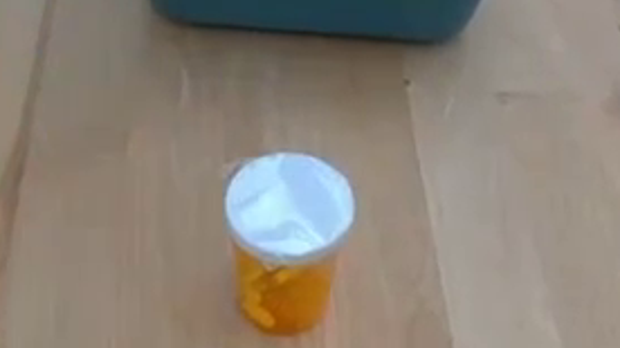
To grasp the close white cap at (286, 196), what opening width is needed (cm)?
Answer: approx. 4.4 centimeters
